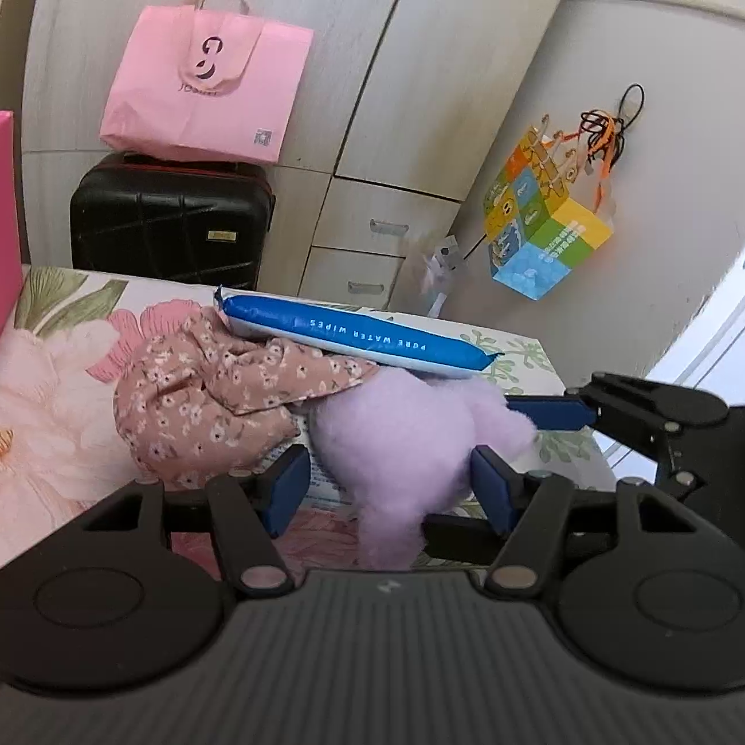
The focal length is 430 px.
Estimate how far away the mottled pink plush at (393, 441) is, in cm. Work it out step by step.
True size ≈ 5.8 cm
Opposite edges: (343, 391), (456, 504)
Size in pixels = sqrt((456 - 343)^2 + (504 - 391)^2) = 160 px
Distance from the camera = focal length * true size / size in pixels = 430 * 5.8 / 160 = 15.6 cm
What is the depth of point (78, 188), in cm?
51.5
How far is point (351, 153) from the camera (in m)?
0.833
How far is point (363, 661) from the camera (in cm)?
4.3
